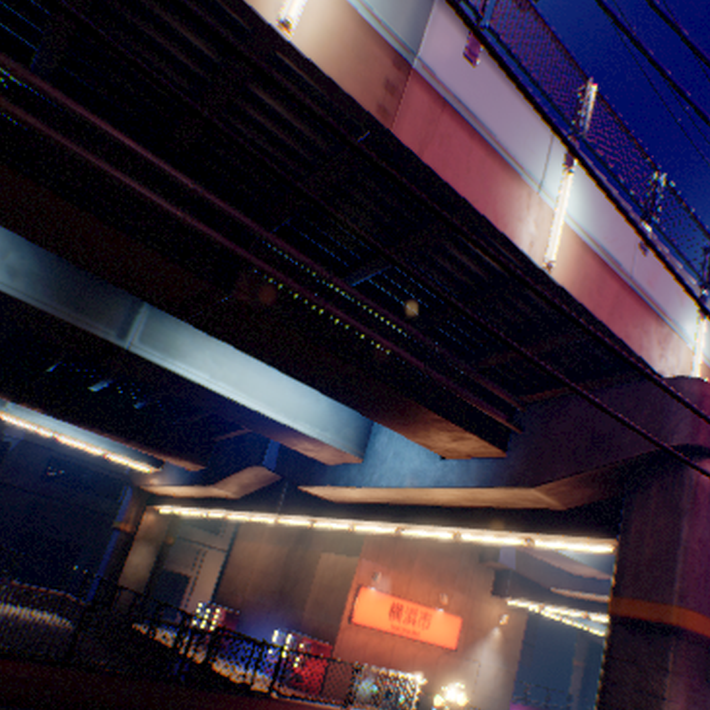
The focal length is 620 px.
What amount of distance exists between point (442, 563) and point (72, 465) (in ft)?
92.1

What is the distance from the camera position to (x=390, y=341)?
1232cm

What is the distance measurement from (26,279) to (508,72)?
12.9 meters

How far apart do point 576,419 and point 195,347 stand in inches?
362

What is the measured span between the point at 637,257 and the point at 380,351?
5.16 meters

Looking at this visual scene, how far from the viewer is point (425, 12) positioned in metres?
9.02

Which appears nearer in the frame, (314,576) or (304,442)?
(304,442)

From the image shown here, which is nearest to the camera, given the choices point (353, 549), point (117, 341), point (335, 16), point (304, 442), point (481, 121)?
point (335, 16)

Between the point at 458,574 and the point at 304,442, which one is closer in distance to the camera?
the point at 304,442

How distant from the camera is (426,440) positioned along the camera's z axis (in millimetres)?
14631

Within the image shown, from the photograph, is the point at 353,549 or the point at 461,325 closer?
the point at 461,325

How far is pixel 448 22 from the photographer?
9293 mm

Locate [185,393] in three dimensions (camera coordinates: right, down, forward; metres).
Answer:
(-4.41, 1.13, 16.86)

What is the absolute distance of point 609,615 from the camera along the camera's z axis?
35.1 feet

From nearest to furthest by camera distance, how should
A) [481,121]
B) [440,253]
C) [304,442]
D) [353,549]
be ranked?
[481,121] < [440,253] < [304,442] < [353,549]

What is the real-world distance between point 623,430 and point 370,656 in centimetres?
1913

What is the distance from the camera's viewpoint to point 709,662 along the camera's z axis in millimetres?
9957

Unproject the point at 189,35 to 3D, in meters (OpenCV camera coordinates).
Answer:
(-1.97, -3.83, 8.30)

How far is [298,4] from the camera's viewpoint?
7559 millimetres

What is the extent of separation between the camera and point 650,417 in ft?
37.3

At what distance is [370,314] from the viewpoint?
12.1m

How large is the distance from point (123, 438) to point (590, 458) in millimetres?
19849

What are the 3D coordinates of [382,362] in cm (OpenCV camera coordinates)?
(57, 21, 1212)
